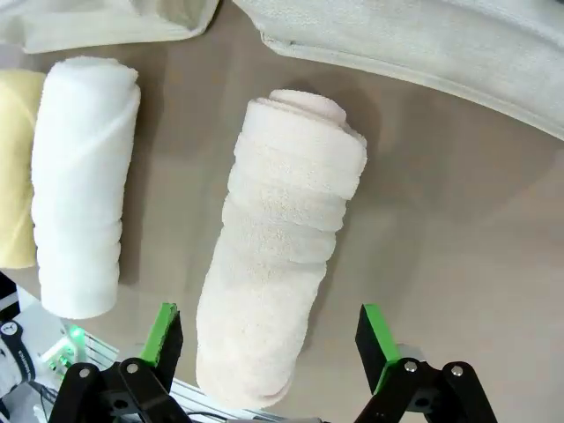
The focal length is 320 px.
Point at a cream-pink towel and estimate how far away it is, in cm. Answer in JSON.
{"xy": [282, 256], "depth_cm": 16.5}
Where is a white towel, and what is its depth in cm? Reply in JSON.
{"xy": [84, 185], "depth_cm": 19.7}
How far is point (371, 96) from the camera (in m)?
0.193
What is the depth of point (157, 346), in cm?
9.7
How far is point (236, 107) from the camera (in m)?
0.216
